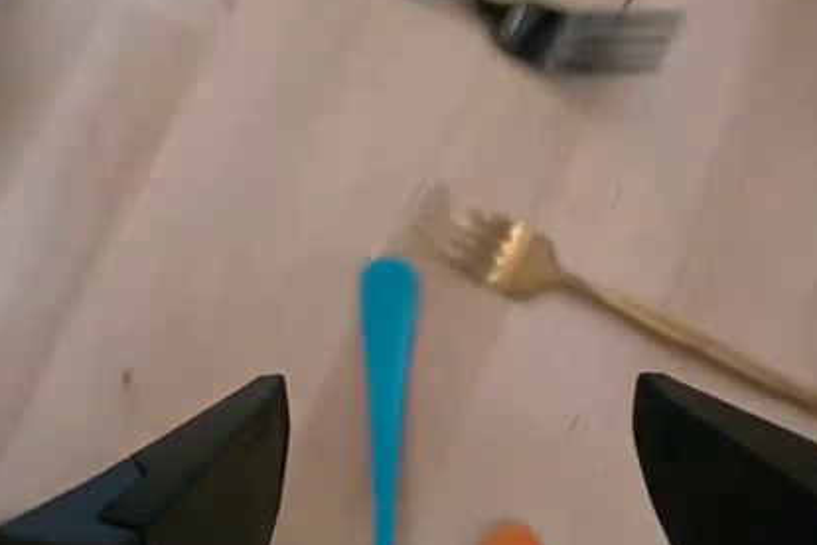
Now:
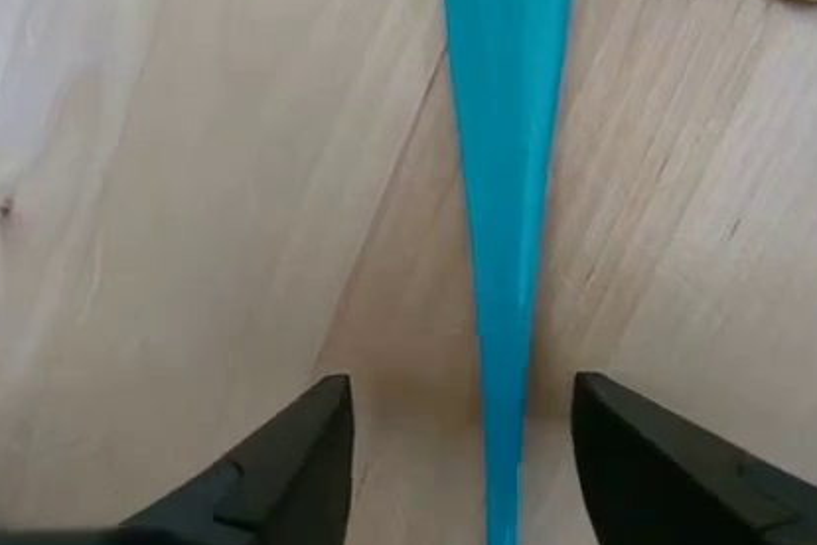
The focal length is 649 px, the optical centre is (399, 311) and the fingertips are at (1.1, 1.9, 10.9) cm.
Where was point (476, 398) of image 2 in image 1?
[374, 475]
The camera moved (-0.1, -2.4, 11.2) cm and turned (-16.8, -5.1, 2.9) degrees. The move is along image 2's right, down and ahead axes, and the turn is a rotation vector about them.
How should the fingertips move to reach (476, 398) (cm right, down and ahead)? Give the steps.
Match in image 1: (374, 475)
Lens distortion: small
Corrected for the turn = (374, 475) rotated by (16.8, 5.1, -2.9) degrees = (435, 281)
Disparity in y = 281 - 398 = -117 px
Pixels from centre = 281 - 311 = -30 px
Depth = (focal length * move down - pixels from centre * move ahead) / disparity = (649 * (-2.4) - (-30) * 11.2) / (-117) = (-1557.6 - (-336)) / (-117) = -1221.6 / (-117) = 10.4 cm
Right of the camera = (x - centre x) * depth / focal length = (476 - 399) * 10.4 / 649 = 1.2 cm
Down from the camera = (y - centre y) * depth / focal length = (398 - 311) * 10.4 / 649 = 1.4 cm
Offset = (right, down, depth) - fingertips = (1.2, 1.4, 10.4) - (1.1, 1.9, 10.9) = (0.1, -0.5, -0.5) cm
Is that point where the fingertips would close? yes
